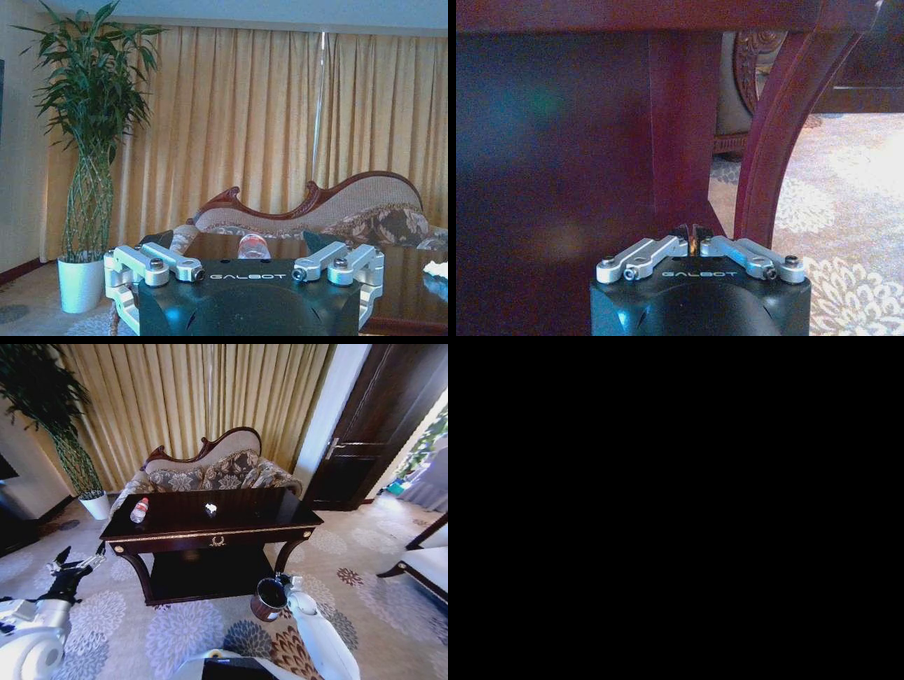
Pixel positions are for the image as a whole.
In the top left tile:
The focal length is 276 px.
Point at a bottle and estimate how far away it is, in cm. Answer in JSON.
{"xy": [254, 247], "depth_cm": 55.9}
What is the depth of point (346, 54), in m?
2.552
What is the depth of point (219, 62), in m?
2.572
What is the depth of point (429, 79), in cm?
252.2
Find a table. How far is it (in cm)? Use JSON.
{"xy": [392, 280], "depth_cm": 56.3}
